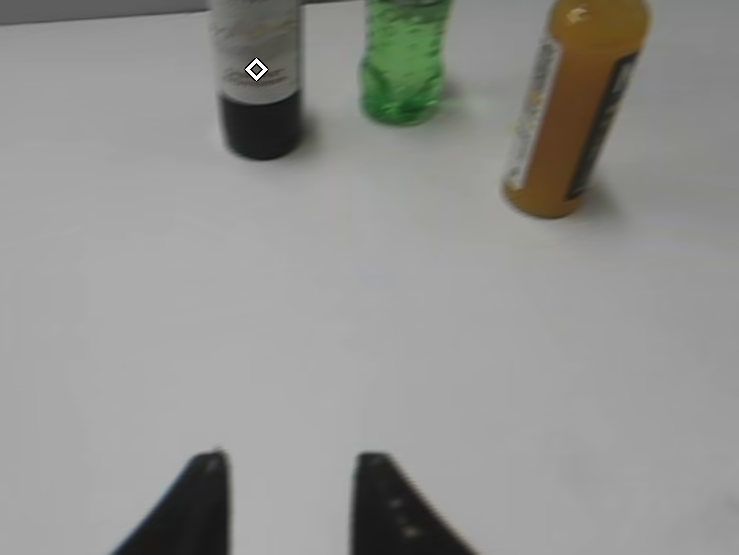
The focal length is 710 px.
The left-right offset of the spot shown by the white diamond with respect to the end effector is two centimetres left.
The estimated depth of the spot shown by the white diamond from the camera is forty-nine centimetres.
